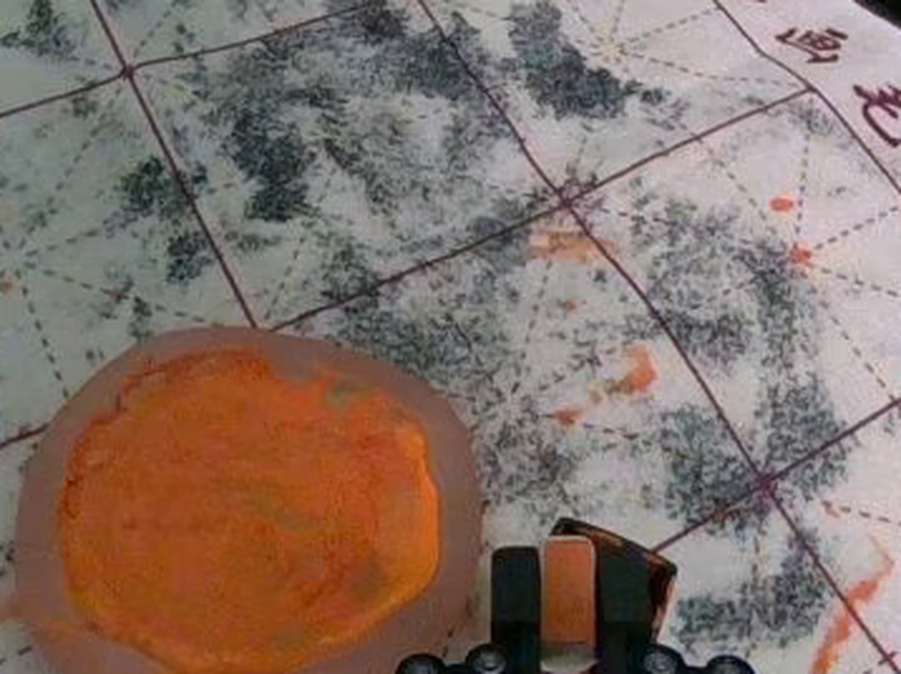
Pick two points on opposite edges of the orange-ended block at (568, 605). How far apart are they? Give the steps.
True size ≈ 1.7 cm
Endpoints: (568, 536), (568, 652)
Apparent size = 652 - 536 = 116 px
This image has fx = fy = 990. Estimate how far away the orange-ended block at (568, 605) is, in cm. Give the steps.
Depth = focal length · true size / apparent size = 990 · 1.7 / 116 = 14.5 cm
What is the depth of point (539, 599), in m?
0.146
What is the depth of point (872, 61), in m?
0.345
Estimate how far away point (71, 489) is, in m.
0.216
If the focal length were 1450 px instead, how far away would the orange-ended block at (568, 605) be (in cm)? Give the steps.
Depth = focal length · true size / apparent size = 1450 · 1.7 / 116 = 21.2 cm
